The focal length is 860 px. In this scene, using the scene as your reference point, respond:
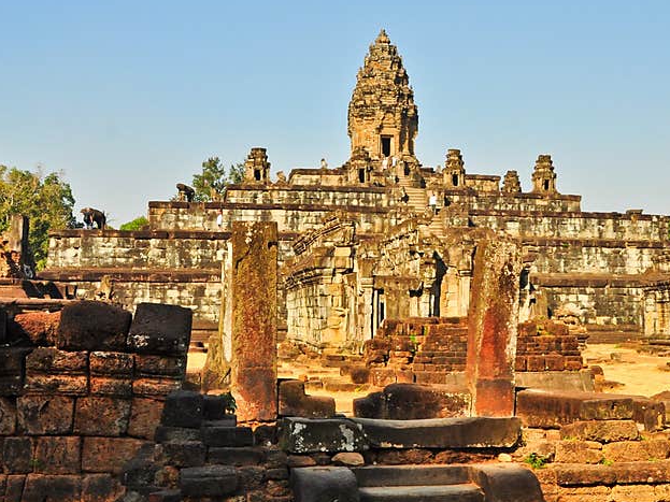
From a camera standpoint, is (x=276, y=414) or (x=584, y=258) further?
(x=584, y=258)

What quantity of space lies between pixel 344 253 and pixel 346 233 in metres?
0.60

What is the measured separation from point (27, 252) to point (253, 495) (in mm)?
36934

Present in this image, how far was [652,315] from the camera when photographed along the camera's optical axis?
3576 centimetres

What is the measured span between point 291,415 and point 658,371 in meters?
19.0

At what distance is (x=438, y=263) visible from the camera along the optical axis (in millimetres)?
25853

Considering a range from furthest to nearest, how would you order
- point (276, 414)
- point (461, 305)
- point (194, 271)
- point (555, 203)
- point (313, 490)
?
point (555, 203), point (194, 271), point (461, 305), point (276, 414), point (313, 490)

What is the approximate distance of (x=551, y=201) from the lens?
165ft

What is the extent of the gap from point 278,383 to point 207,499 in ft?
5.83

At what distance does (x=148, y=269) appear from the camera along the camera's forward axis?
41031 millimetres

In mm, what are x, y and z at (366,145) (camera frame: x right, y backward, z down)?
(2070, -57056, -6968)

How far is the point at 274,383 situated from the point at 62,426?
1787mm

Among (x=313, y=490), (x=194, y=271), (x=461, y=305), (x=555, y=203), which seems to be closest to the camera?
(x=313, y=490)

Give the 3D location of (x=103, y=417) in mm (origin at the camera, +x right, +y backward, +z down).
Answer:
(-1910, -7255, 1380)

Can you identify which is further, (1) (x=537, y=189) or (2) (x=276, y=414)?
(1) (x=537, y=189)

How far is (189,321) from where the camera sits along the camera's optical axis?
7.62m

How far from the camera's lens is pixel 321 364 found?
2475 cm

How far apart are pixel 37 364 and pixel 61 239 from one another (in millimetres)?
35860

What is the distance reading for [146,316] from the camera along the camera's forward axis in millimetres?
7313

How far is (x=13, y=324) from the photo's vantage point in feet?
24.0

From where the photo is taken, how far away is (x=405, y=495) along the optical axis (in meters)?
7.01

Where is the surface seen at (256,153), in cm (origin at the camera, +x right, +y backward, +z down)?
(-476, -5286, -595)

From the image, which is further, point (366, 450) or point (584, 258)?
point (584, 258)
